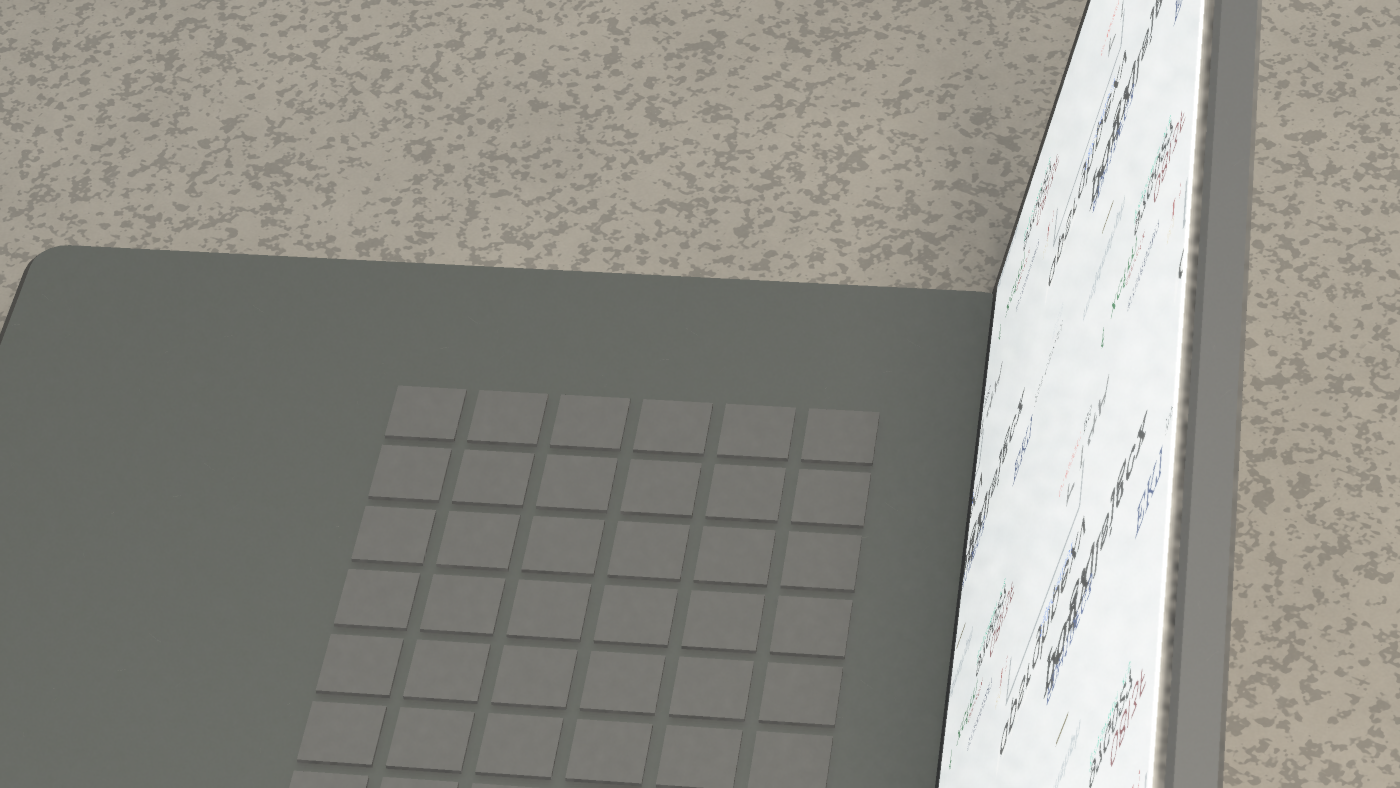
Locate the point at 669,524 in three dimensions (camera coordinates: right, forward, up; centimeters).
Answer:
(-0.7, 83.0, -2.9)

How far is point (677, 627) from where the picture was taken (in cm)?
81.0

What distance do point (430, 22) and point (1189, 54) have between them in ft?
1.241

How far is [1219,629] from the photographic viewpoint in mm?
526

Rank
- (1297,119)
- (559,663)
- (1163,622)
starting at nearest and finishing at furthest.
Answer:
1. (1163,622)
2. (559,663)
3. (1297,119)

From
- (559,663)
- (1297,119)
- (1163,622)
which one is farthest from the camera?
(1297,119)

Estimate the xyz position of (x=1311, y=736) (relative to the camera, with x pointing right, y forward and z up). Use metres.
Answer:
(0.129, 0.793, -0.072)

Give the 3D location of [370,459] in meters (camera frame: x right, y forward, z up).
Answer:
(-0.074, 0.851, -0.015)

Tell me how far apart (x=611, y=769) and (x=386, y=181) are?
0.691 ft

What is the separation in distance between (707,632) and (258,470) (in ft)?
0.378

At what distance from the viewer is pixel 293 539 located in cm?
83.5

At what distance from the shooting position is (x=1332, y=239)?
2.955ft

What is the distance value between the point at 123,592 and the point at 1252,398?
0.851ft

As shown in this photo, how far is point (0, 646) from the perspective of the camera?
81.7 centimetres

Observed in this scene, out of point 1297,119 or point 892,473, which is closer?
point 892,473

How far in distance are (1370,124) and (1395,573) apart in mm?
149

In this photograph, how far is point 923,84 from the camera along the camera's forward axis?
0.950m

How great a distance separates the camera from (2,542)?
839 millimetres

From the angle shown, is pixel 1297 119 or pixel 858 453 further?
pixel 1297 119

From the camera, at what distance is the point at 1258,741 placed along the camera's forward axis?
31.23 inches

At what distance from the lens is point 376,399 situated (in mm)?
864

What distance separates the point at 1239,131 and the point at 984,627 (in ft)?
0.567
